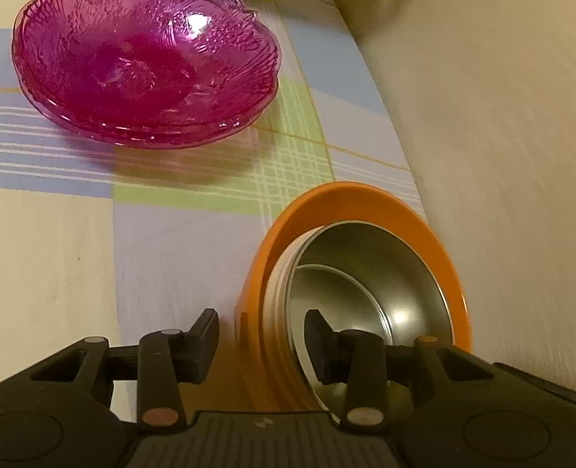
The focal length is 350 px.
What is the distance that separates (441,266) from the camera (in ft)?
0.62

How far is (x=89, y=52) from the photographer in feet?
0.63

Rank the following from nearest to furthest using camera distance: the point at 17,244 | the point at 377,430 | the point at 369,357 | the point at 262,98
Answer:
1. the point at 377,430
2. the point at 369,357
3. the point at 17,244
4. the point at 262,98

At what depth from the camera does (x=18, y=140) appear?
0.528ft

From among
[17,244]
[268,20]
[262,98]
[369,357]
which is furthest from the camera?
[268,20]

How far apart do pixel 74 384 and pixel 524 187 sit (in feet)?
1.10

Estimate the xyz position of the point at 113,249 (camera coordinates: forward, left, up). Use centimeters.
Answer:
(17.5, 9.5, -0.9)

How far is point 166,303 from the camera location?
180 mm

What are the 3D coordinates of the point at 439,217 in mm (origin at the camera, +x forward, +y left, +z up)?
(341, -158, 17)

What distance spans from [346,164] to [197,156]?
13.8cm

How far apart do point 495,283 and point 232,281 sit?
242 mm

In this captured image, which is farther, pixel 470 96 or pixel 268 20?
pixel 268 20

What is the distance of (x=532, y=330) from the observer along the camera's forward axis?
24.8 centimetres

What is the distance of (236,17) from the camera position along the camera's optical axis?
23.2 centimetres

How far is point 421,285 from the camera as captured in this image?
0.613 feet

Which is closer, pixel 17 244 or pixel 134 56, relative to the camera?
pixel 17 244

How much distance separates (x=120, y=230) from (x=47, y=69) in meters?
0.11

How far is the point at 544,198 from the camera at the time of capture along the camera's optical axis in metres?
0.24

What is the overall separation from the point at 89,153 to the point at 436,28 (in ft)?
1.24

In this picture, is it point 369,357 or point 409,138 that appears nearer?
point 369,357

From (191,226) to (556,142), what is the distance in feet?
1.00

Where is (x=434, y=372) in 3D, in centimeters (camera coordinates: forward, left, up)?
(7.6, -3.6, -3.4)

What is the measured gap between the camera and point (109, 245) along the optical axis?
17.4cm
